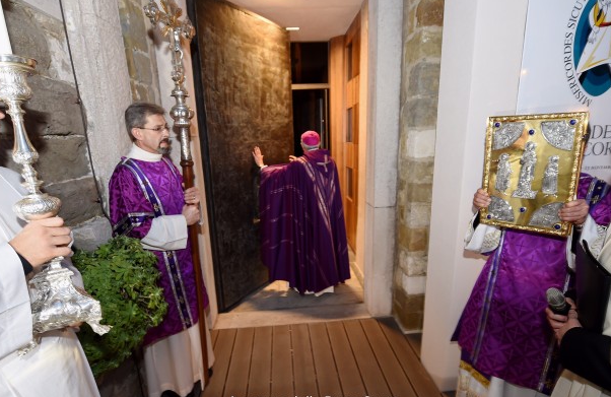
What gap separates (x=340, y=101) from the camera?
5.10m

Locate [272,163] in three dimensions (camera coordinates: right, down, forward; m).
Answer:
(-0.41, -0.42, 3.73)

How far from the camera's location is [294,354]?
251 centimetres

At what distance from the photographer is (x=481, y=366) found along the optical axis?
5.35 feet

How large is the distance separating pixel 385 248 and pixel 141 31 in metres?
2.74

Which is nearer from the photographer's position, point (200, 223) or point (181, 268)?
point (181, 268)

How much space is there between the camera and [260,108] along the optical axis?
11.4ft

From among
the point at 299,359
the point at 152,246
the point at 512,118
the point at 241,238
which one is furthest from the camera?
the point at 241,238

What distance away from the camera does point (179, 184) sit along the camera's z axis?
2.06 metres

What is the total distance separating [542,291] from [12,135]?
2.57m

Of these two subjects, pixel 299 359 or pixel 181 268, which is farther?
pixel 299 359

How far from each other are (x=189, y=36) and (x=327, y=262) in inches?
98.5

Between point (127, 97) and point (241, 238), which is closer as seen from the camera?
point (127, 97)

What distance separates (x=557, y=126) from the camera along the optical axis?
132cm

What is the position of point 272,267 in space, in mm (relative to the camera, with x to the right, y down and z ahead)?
(-386, 822, 3441)

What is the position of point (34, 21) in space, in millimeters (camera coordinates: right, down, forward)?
(-1271, -823, 1417)

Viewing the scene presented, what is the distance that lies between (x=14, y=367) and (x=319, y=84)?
17.0 feet

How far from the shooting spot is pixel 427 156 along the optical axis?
243 centimetres

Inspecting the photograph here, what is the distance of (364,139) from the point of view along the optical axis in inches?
128

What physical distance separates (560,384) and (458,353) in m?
0.79

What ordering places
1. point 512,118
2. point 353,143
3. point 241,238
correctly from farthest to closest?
1. point 353,143
2. point 241,238
3. point 512,118

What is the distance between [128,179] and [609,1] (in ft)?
9.32

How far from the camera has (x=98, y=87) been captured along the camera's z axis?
1.70 metres
